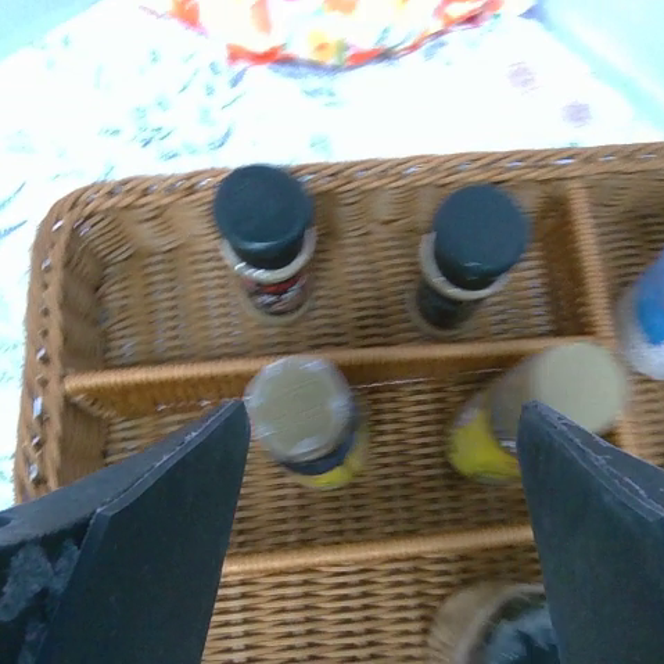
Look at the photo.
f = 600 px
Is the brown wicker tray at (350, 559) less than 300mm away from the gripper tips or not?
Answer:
Yes.
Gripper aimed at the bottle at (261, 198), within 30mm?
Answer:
No.
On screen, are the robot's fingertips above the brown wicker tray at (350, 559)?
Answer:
Yes.
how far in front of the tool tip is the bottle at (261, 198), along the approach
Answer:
0.116m.
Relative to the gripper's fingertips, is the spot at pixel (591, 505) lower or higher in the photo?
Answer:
Lower.
